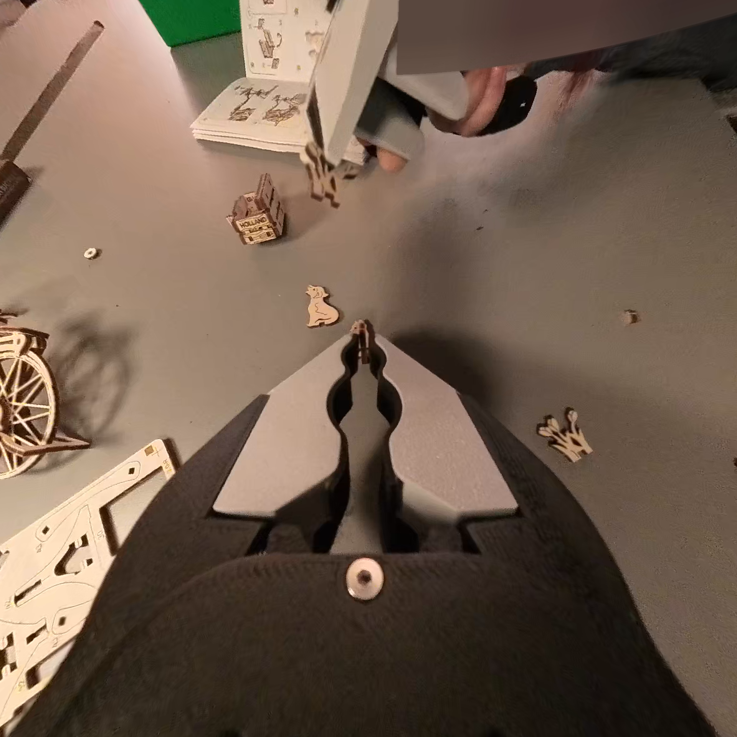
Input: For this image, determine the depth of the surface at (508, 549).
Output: Roughly 5.8cm from the viewpoint.
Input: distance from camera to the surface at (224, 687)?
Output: Roughly 4.0cm.
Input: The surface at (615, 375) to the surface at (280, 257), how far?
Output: Roughly 20.1cm in a straight line.
